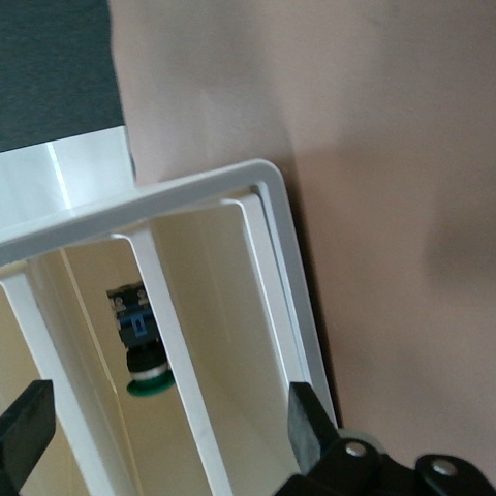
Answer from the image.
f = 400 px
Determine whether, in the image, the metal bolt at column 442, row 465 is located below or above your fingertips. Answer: Below.
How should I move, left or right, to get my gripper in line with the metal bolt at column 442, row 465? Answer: Right.
